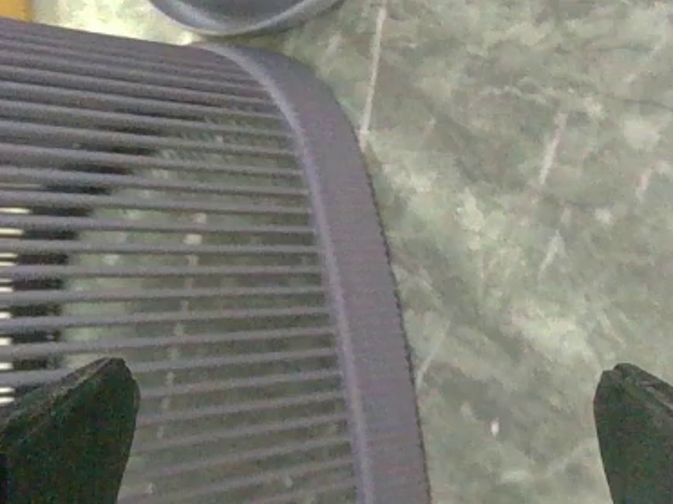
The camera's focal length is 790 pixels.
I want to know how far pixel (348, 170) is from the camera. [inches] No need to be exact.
Roughly 9 in.
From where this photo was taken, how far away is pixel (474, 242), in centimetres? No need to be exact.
Depth: 19 cm.
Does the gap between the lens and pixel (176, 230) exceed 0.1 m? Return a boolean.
true
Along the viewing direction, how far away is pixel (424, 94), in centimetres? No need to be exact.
About 21 cm.
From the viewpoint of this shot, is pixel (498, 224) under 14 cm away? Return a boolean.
false
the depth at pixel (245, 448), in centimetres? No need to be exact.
It's roughly 19 cm from the lens.
